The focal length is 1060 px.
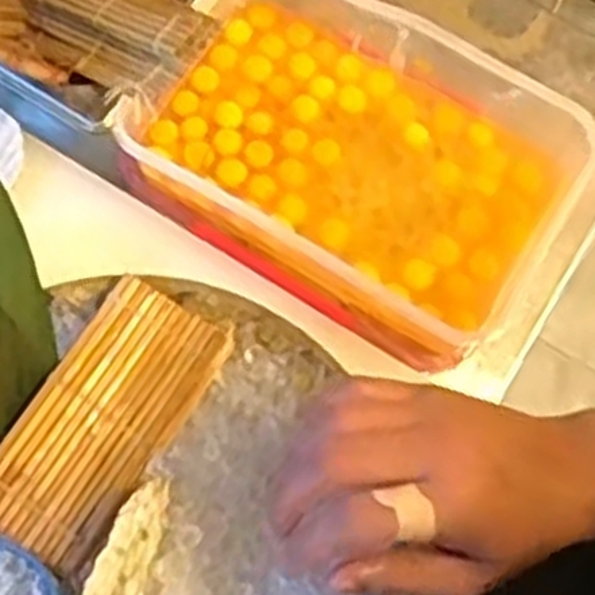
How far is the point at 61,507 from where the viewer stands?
51.9 centimetres

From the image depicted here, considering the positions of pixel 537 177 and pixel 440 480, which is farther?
pixel 537 177

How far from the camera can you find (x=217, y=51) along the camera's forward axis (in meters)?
0.658

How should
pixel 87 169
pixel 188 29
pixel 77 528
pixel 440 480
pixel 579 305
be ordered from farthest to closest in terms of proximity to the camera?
pixel 579 305 → pixel 87 169 → pixel 188 29 → pixel 77 528 → pixel 440 480

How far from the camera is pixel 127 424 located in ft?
1.754

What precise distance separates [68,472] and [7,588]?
71 mm

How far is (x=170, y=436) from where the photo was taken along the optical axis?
1.745ft

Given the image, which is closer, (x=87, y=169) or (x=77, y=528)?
(x=77, y=528)

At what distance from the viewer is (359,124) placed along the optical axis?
643mm

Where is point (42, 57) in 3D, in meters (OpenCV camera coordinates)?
(-0.159, -0.149, 0.640)

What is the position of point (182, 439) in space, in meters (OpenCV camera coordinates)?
(-0.058, 0.070, 0.532)

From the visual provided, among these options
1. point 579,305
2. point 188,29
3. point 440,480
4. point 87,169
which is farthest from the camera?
point 579,305

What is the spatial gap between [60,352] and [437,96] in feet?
0.901

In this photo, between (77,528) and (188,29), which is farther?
(188,29)

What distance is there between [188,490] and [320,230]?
18.1 centimetres

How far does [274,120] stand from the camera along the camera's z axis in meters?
0.642

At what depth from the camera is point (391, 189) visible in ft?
2.077

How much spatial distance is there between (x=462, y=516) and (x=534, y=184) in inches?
10.52

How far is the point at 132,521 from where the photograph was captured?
0.494 meters

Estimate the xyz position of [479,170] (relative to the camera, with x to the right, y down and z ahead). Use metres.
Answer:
(0.109, -0.077, 0.643)

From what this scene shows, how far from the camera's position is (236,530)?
0.519 m

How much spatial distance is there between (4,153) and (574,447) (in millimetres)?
370

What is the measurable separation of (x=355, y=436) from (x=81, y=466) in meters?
0.146
